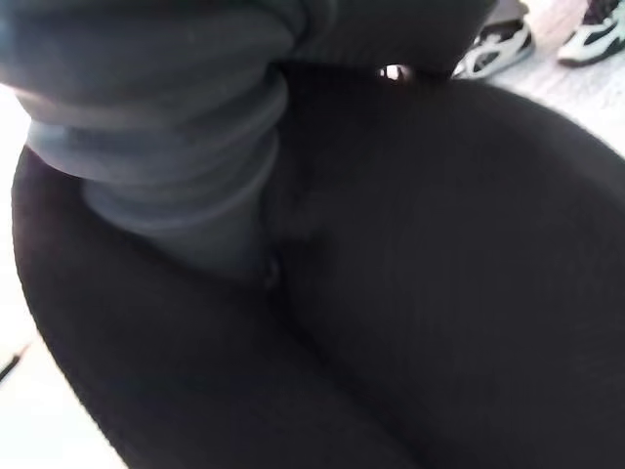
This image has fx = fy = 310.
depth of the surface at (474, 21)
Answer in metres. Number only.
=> 0.083
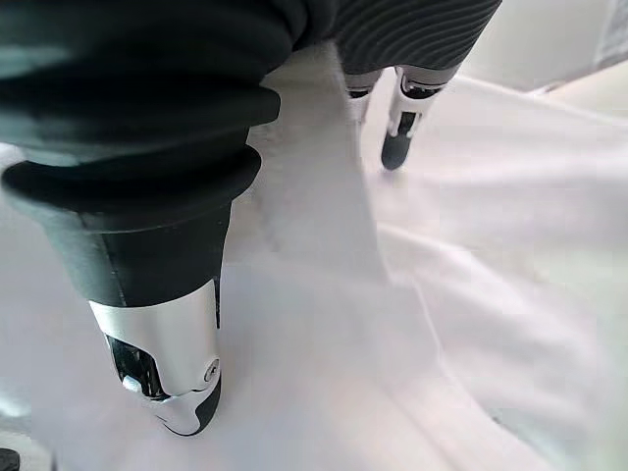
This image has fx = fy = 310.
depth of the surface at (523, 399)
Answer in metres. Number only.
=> 0.154
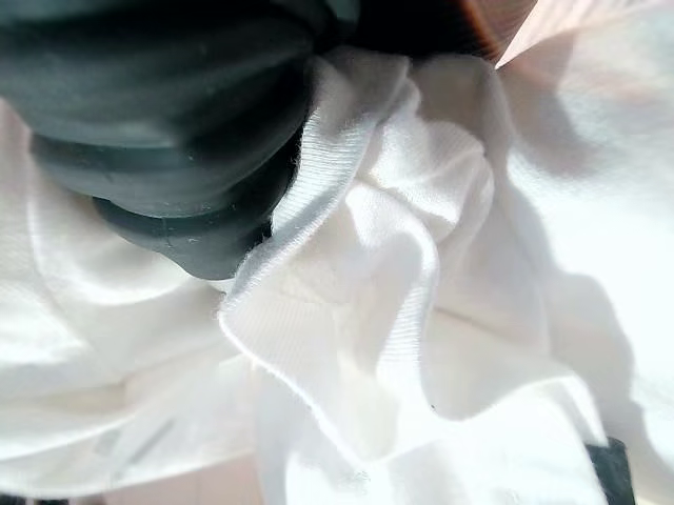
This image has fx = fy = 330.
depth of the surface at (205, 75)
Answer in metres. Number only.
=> 0.092
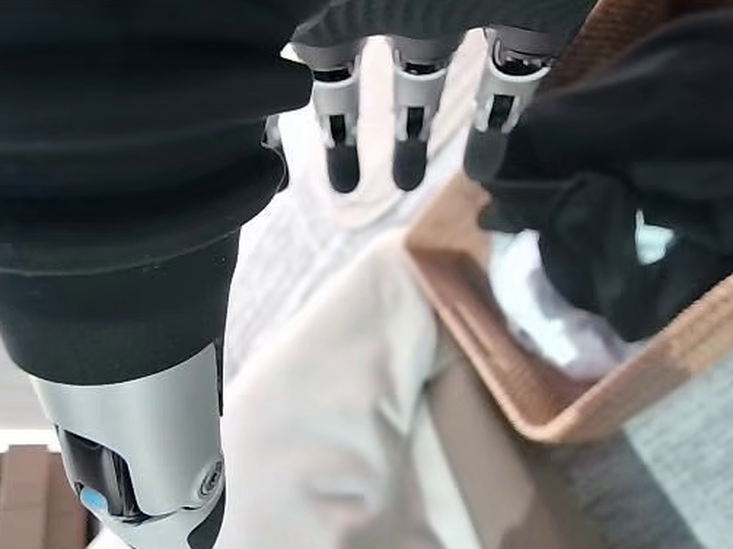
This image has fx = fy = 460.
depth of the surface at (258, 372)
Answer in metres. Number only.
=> 0.490
